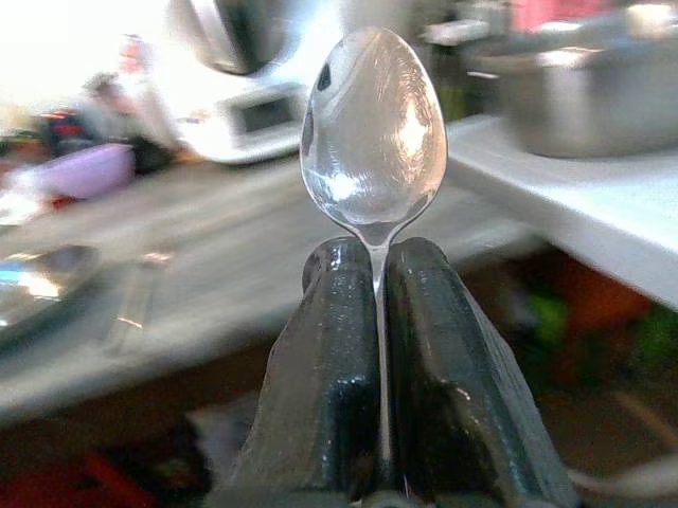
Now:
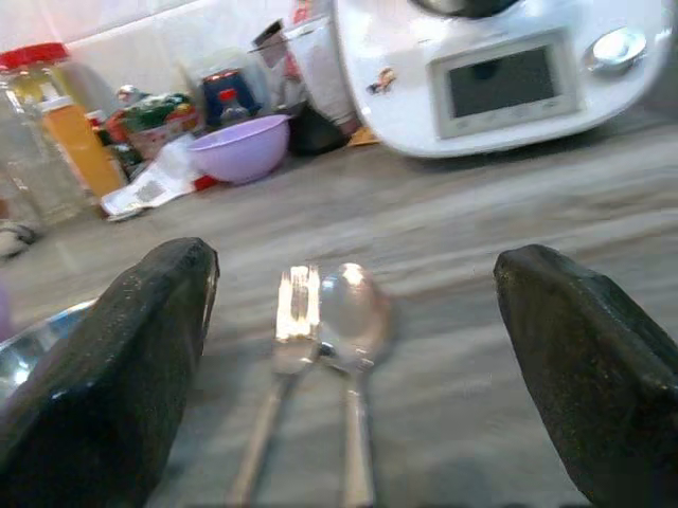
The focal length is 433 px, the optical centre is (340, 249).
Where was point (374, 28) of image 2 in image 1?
[185, 79]
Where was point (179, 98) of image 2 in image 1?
[22, 134]
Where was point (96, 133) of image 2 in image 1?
out of view
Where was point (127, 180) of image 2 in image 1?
out of view
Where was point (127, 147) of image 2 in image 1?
out of view
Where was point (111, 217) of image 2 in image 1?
out of view
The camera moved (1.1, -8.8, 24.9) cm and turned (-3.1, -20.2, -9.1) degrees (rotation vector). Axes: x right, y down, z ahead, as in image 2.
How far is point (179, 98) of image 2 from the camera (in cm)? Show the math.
Same point in image 1: (22, 134)
Lens distortion: small
With the camera's turn undone = (22, 134) rotated by (3.1, 20.2, 9.1) degrees = (231, 98)
Disparity in x = 231 - 179 = 52 px
Pixels from centre = 231 - 340 = -109 px
Depth = (focal length * move right - pixels from centre * move ahead) / disparity = (433 * 1.1 - (-109) * 24.9) / 52 = (476.3 - (-2714.1)) / 52 = 3190.4 / 52 = 61.4 cm
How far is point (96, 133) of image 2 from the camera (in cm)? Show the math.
Same point in image 1: out of view, so can't triangulate
Depth by eye ~ 62.3 cm
